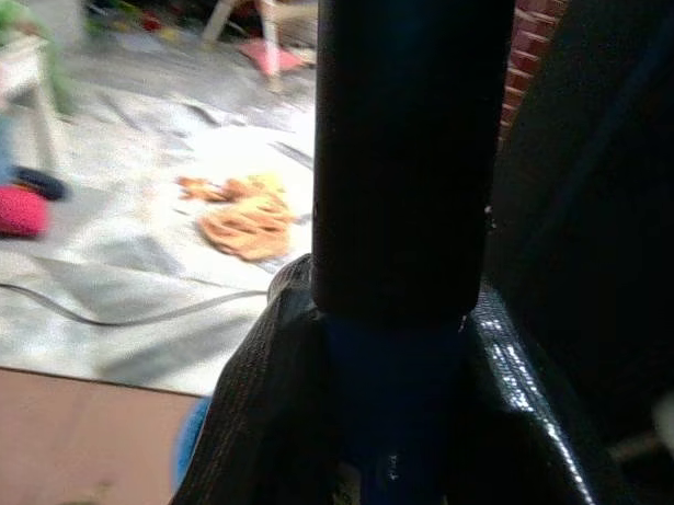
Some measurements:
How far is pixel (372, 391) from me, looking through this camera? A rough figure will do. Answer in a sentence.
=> The depth is 6 centimeters.
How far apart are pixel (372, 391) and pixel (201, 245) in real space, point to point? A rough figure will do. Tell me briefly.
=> ~120 centimeters
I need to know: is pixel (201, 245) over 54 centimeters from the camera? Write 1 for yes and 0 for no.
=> 1
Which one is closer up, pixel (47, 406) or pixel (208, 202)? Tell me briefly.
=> Should be pixel (47, 406).
